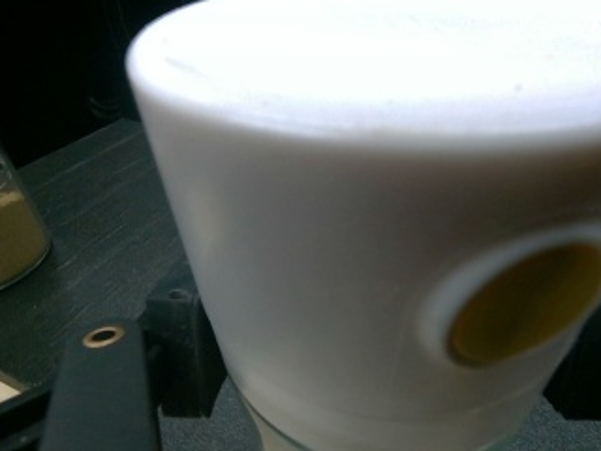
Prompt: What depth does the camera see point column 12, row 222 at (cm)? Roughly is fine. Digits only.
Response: 20

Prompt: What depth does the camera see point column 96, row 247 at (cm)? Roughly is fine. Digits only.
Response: 23

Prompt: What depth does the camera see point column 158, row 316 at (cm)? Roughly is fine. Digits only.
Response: 8

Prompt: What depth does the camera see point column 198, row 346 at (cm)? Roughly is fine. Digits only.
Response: 8

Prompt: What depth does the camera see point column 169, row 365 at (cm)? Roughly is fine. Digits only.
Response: 8

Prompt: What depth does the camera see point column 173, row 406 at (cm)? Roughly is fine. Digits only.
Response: 8

